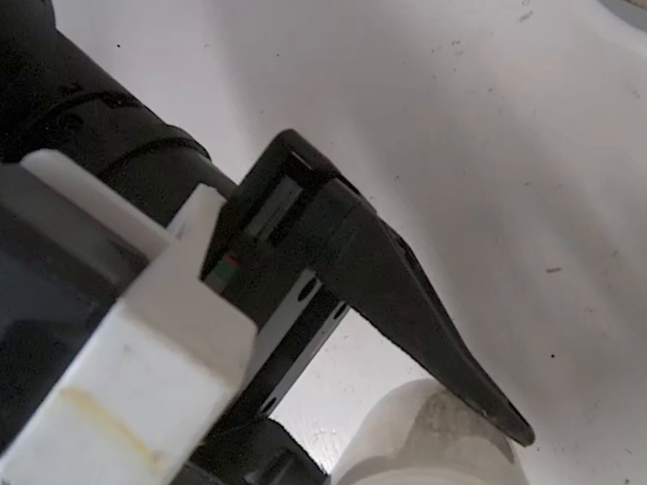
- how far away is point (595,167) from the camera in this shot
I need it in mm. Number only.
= 321
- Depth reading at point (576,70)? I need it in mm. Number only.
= 350
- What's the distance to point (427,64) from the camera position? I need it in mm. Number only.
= 403
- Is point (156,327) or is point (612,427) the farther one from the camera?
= point (612,427)
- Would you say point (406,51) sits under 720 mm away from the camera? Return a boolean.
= True
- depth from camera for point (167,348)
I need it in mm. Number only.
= 94
